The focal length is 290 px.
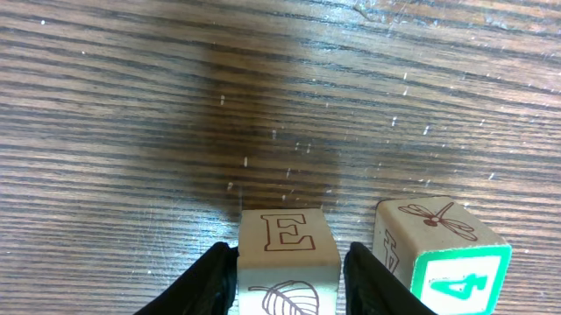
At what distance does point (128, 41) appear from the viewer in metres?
0.084

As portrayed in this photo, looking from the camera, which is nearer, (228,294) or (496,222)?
(228,294)

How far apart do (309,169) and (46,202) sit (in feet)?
0.310

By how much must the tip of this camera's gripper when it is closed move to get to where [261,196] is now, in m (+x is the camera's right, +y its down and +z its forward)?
(-0.007, -0.020, 0.011)

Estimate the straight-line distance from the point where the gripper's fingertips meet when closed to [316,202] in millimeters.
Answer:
25

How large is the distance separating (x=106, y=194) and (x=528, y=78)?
153mm

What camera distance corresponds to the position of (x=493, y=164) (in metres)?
0.108

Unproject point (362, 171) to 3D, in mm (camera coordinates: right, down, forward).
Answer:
(30, 5, 105)

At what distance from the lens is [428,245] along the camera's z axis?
0.085 m

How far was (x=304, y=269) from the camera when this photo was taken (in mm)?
79

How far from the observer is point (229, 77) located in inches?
3.55

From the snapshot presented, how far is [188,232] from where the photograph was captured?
10.9 cm

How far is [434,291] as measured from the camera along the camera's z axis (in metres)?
0.088

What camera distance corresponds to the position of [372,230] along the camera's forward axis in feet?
0.376

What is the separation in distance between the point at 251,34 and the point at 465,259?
3.68 inches

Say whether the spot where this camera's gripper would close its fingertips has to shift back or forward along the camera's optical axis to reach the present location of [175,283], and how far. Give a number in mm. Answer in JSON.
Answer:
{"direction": "back", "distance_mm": 29}

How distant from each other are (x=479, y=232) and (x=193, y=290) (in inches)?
3.39

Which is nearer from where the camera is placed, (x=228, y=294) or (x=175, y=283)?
(x=175, y=283)

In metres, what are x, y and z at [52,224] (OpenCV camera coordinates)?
(-0.085, 0.024, 0.103)

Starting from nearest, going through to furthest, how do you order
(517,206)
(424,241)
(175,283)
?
(175,283), (424,241), (517,206)

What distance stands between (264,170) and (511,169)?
0.314ft

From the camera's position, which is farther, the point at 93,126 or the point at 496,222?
the point at 496,222

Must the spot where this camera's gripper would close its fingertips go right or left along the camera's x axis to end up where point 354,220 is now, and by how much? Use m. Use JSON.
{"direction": "right", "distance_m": 0.029}

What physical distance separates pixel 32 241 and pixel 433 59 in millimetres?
157

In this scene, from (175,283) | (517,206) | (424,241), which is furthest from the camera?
(517,206)

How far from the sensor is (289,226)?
9.5 centimetres

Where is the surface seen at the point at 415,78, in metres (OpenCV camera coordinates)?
(0.044, -0.027, 0.094)
